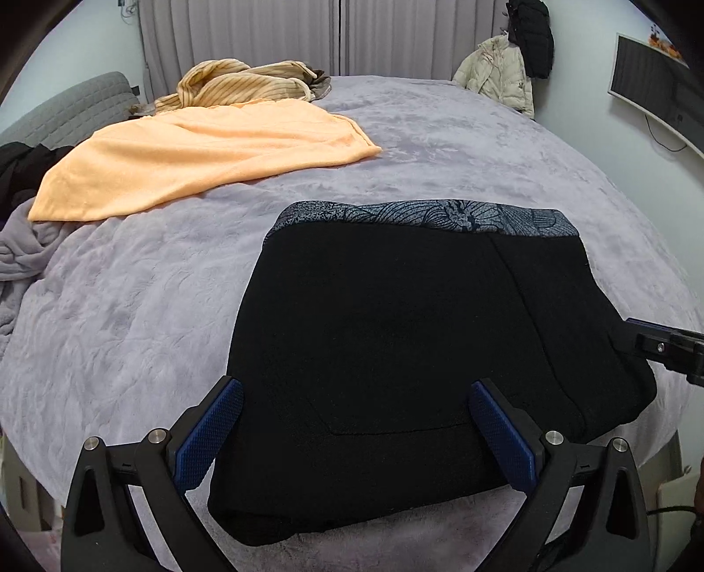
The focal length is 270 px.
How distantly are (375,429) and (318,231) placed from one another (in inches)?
5.04

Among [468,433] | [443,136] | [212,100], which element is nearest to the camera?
[468,433]

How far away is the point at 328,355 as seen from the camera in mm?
127

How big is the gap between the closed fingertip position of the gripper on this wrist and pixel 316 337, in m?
0.025

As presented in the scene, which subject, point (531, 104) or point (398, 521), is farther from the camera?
point (531, 104)

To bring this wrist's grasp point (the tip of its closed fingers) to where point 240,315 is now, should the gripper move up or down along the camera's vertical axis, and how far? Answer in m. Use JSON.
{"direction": "up", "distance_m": 0.027}

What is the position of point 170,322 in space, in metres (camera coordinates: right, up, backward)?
(-0.164, -0.019, -0.205)

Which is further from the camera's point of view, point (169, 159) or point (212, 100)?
point (212, 100)

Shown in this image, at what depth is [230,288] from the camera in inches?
8.87

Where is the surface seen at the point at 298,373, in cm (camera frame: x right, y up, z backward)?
(-2.5, -3.4, -12.2)

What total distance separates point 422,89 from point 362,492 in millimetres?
1253

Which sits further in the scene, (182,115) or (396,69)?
(396,69)

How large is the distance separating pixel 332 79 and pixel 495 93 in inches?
45.74

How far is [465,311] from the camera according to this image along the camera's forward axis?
0.468ft

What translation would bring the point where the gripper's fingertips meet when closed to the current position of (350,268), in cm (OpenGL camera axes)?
(-0.1, 5.4, -2.9)

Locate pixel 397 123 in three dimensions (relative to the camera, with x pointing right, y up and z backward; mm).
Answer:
(93, 369, -477)

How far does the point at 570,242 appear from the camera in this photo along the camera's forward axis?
17.1 centimetres

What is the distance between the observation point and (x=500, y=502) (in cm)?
11.8

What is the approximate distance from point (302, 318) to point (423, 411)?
75 millimetres

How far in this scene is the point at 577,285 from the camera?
152 millimetres

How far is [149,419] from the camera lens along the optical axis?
0.148 metres

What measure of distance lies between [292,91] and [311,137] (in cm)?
50.5

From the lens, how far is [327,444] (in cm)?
10.1

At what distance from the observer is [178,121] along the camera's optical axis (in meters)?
0.450

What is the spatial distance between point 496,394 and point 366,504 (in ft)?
0.220

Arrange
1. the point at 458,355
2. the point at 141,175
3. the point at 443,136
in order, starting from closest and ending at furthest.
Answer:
1. the point at 458,355
2. the point at 141,175
3. the point at 443,136

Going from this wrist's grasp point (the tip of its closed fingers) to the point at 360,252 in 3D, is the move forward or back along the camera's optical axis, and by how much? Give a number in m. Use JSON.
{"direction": "forward", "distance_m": 0.036}
